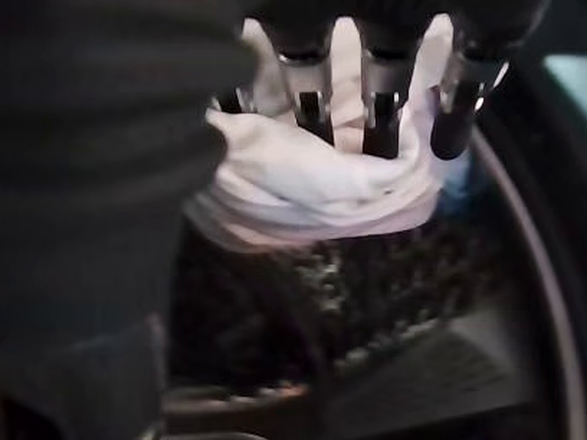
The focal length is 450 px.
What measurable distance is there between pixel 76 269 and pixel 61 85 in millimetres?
24

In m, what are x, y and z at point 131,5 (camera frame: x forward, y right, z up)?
(0.053, -0.017, 0.023)

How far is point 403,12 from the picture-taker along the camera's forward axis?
3.65 inches

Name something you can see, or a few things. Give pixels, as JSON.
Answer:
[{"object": "white garment", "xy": [318, 196]}]

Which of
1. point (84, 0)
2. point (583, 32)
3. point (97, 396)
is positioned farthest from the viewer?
point (583, 32)

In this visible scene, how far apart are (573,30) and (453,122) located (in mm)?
96

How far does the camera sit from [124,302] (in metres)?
0.07

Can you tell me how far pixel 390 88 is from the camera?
153 millimetres

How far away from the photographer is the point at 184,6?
2.29 inches

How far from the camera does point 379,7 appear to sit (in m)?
0.09

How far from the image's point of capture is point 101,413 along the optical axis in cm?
7.4

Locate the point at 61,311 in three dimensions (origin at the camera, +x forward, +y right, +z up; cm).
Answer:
(6.4, -3.2, -1.3)

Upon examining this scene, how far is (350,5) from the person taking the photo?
9.2 centimetres

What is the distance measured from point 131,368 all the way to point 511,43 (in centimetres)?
10.4

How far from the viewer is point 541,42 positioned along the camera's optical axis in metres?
0.21

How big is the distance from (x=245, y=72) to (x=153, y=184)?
22 millimetres

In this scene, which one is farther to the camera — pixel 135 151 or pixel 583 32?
pixel 583 32

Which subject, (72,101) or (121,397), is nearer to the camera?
(72,101)
